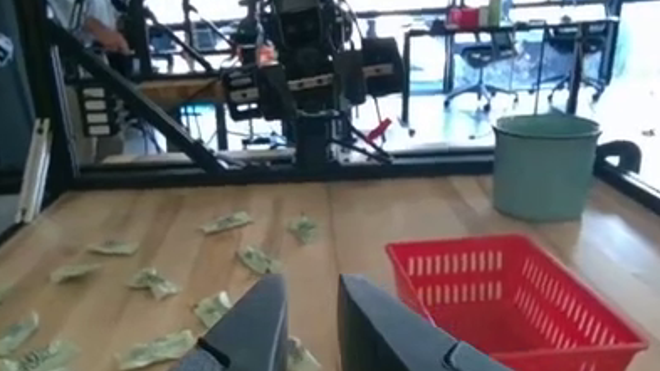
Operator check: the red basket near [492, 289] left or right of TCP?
Right.
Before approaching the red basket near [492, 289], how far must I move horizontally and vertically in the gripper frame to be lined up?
Right by 16.4 centimeters / down by 15.4 centimeters.
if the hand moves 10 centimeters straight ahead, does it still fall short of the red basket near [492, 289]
Yes.
